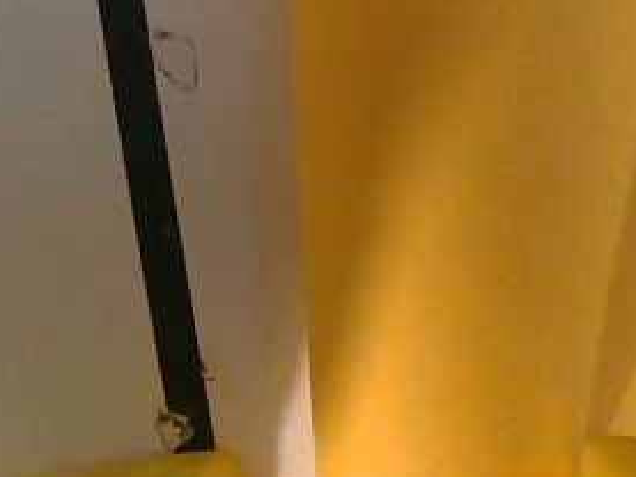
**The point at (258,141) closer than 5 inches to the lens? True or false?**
True

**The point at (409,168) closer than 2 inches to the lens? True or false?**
False

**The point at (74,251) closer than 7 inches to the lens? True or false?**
True

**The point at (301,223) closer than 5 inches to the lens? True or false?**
True

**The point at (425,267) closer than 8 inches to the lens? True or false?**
True

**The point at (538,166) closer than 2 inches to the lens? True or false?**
False

